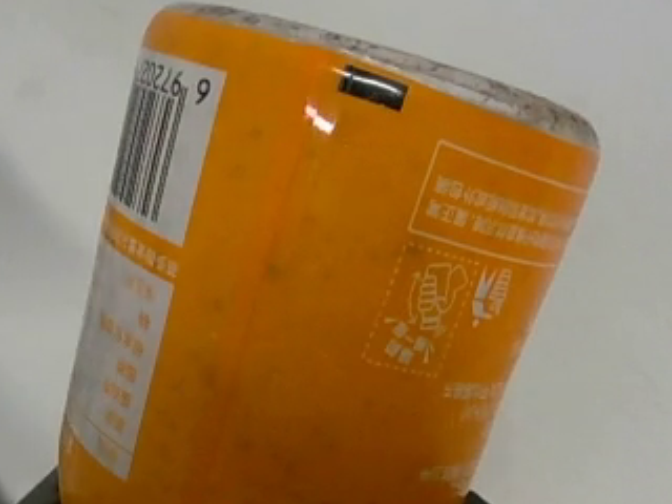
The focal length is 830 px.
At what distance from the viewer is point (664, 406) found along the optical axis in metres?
0.253

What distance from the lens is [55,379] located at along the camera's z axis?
309 mm

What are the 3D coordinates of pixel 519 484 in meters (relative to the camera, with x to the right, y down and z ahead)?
(0.056, 0.071, 0.252)

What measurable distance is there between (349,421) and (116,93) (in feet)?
0.986

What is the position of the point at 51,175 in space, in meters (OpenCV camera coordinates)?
(-0.124, -0.034, 0.357)

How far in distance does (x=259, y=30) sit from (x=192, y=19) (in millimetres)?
12

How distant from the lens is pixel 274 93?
9.5 centimetres

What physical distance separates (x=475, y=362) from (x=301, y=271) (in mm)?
27

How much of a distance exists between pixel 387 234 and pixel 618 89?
23.8cm

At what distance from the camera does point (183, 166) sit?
10.0cm

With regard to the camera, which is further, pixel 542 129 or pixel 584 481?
pixel 584 481

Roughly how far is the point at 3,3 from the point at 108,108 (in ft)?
0.343

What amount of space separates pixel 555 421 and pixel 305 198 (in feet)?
0.616

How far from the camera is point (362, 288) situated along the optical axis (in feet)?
0.320

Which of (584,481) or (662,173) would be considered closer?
(584,481)

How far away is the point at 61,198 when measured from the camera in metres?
0.350

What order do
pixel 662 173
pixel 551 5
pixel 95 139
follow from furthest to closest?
pixel 95 139, pixel 551 5, pixel 662 173

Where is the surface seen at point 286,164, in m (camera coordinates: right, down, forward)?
(-0.006, -0.010, 0.095)

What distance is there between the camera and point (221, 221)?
0.320 ft

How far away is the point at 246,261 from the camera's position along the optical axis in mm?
97

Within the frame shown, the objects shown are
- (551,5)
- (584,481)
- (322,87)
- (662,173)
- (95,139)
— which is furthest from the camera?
(95,139)

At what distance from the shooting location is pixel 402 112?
94mm

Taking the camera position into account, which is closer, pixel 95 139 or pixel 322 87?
pixel 322 87
